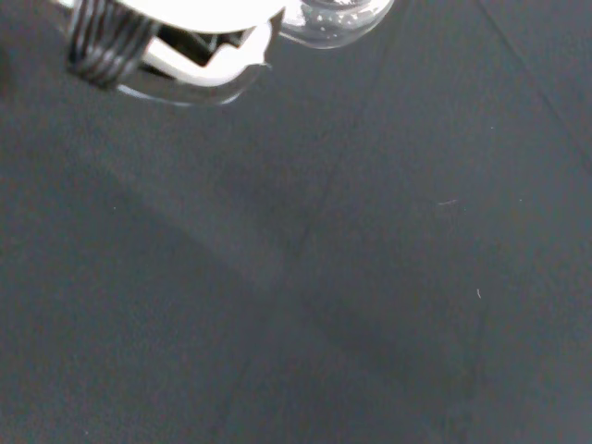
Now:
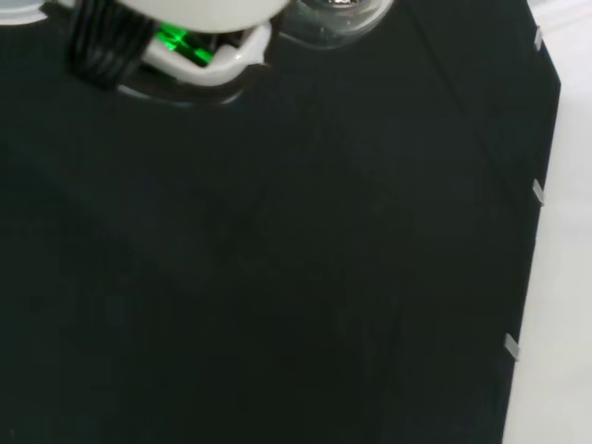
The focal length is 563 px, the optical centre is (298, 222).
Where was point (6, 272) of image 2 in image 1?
[75, 274]
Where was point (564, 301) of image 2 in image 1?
out of view
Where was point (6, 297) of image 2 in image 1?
[77, 299]
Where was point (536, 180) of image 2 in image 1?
out of view
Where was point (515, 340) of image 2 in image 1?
out of view
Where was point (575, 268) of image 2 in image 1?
out of view
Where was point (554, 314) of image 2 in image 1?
out of view
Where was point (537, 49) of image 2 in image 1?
out of view
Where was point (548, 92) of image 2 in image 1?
out of view
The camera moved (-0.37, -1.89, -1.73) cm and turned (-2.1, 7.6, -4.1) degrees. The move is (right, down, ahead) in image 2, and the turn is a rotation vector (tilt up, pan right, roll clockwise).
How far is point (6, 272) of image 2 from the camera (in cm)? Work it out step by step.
In image 1: (75, 274)
Lens distortion: small
Without the rotation = (75, 274) rotated by (2.1, -7.6, 4.1) degrees = (-19, 236)
Shift in y = 236 − 272 = -36 px
Pixels from centre = 236 − 222 = 14 px
Depth = (focal length × move down − pixels from centre × move ahead) ÷ shift = (563 × (-1.89) − 14 × (-1.73)) ÷ (-36) = (-1064.07 − (-24.22)) ÷ (-36) = -1039.85 ÷ (-36) = 28.9 cm
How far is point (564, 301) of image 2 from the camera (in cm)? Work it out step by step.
In image 1: out of view, so can't triangulate
Estimated depth ≈ 78.3 cm
